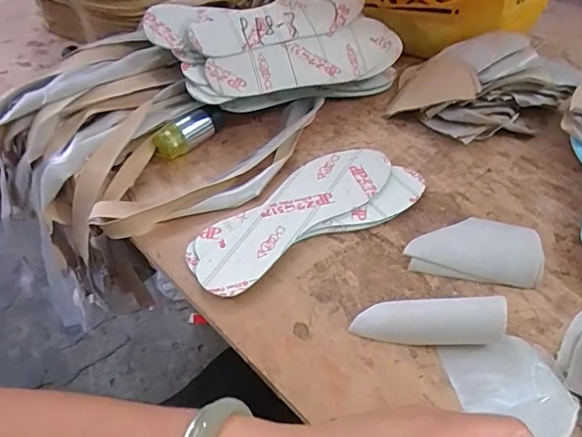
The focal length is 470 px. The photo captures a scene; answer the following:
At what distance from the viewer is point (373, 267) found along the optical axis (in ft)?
1.33

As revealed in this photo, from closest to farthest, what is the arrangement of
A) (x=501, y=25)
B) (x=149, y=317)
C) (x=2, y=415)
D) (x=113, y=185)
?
(x=2, y=415) < (x=113, y=185) < (x=501, y=25) < (x=149, y=317)

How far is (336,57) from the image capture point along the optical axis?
1.755ft

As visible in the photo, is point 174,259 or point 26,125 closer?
point 174,259

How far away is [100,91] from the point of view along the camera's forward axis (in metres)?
0.50

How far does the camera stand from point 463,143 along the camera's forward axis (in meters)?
0.50

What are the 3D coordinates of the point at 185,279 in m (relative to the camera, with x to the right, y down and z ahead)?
(-0.090, 0.051, 0.399)

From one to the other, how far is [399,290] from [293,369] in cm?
11.2

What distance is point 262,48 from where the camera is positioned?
1.660ft

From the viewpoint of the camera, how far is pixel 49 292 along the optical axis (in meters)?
1.20

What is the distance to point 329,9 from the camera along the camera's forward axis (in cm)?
54.9

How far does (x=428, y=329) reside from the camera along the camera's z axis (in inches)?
14.04

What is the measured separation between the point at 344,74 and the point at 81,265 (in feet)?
1.23

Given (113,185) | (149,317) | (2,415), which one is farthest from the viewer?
(149,317)

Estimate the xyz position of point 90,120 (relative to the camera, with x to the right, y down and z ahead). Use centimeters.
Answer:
(-20.6, -10.0, 48.2)

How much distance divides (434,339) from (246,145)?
282 millimetres

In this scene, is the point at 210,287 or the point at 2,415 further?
the point at 210,287

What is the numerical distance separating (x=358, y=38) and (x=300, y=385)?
1.303ft

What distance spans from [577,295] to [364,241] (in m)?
0.18

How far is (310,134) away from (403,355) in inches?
10.55

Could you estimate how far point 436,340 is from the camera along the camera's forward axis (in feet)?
1.16

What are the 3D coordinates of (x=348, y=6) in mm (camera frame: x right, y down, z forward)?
(69, -252, 560)

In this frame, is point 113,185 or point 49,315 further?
point 49,315
